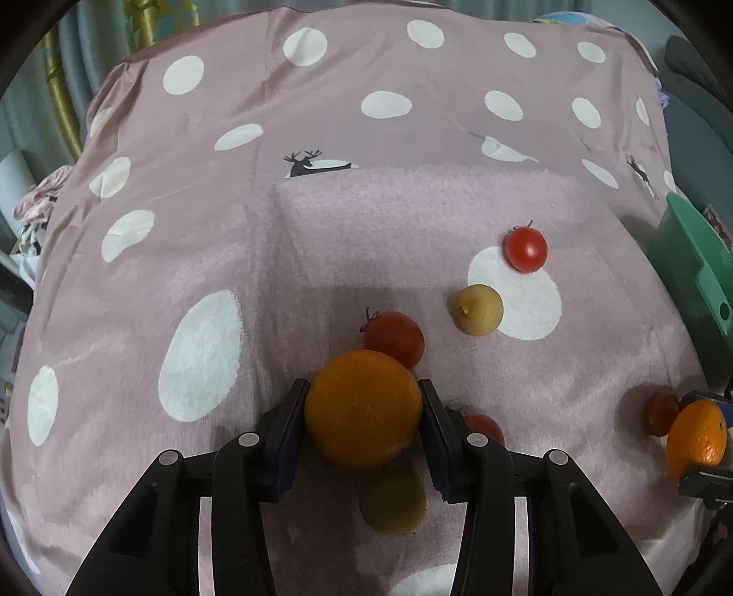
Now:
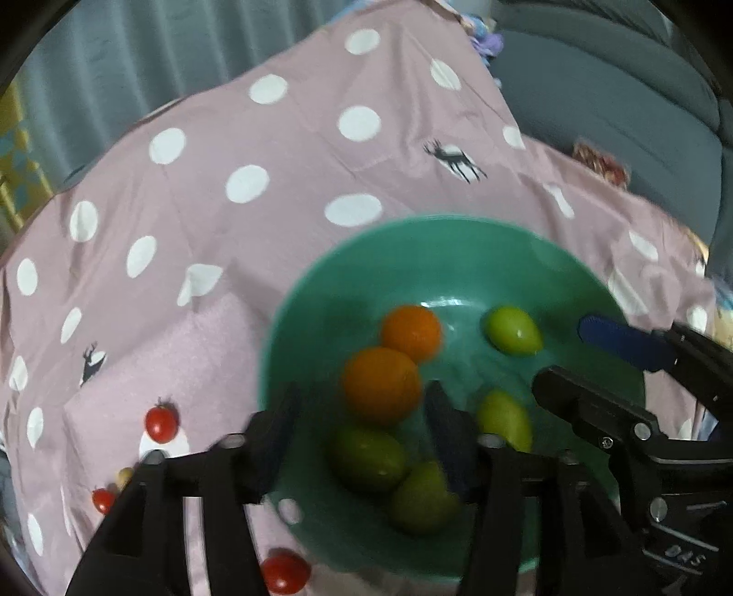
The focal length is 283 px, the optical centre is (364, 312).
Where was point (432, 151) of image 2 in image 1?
[629, 162]
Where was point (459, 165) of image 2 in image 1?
[645, 182]
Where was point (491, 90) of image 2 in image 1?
[663, 137]
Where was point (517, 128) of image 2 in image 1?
[672, 175]
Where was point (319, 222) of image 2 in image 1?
[581, 168]
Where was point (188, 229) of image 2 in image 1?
[451, 109]
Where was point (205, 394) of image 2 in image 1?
[569, 240]
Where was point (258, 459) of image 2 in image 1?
on the gripper
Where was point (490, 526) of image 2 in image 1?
on the gripper
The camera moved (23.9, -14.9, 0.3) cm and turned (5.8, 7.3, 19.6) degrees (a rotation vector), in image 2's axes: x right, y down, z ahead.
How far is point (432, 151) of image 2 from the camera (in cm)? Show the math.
Match in image 1: (629, 162)
Lens distortion: too large to triangulate
Depth ≈ 37.9 cm
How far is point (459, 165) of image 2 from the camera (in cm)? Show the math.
Match in image 1: (645, 182)
Lens distortion: too large to triangulate
Depth ≈ 36.9 cm
